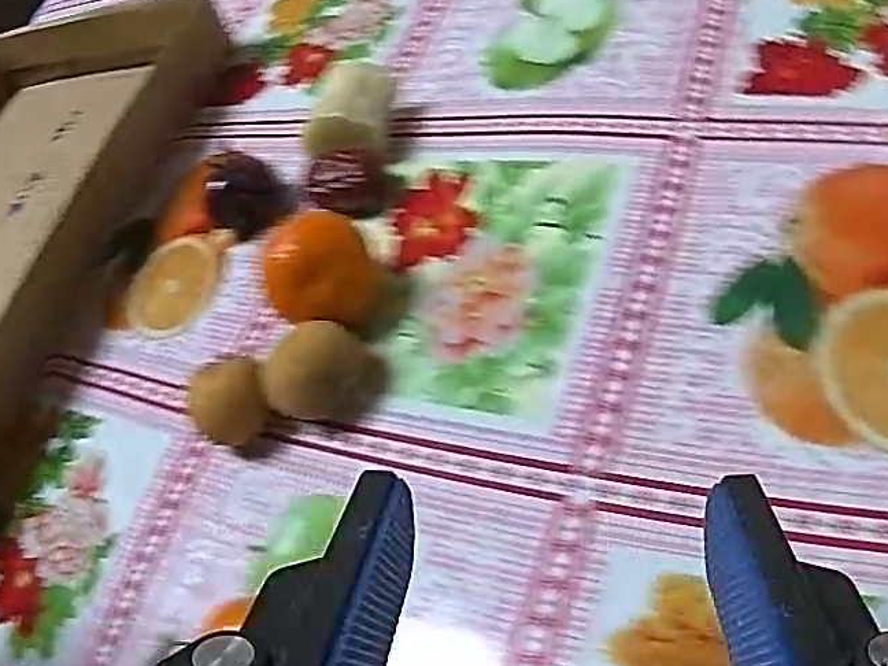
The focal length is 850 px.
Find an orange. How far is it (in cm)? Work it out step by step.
Pixel: (321, 277)
Opposite edges: (261, 261), (380, 273)
Size in pixels = sqrt((380 - 261)**2 + (273 - 261)**2) = 120 px
True size ~ 3.5 cm
Depth = focal length * true size / size in pixels = 850 * 3.5 / 120 = 24.8 cm
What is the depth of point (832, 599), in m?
0.087
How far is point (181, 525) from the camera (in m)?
0.226
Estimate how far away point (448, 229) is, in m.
0.267
